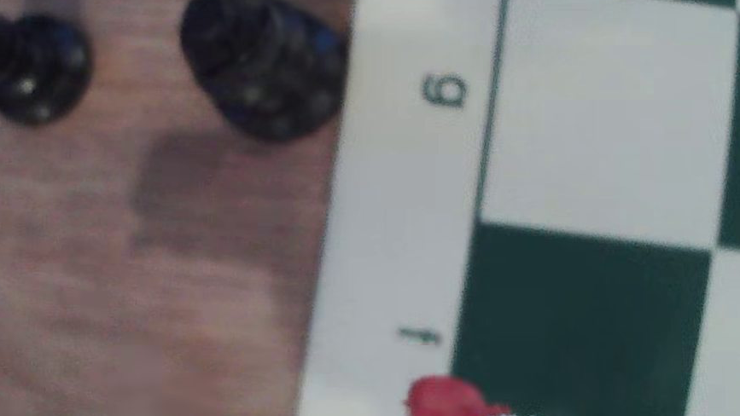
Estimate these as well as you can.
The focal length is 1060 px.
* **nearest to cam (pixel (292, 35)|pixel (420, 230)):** Pixel (292, 35)
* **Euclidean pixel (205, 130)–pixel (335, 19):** 1.0 in
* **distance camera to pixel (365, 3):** 6.3 in
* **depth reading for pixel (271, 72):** 5.3 in
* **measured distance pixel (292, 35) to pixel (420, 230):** 1.5 in
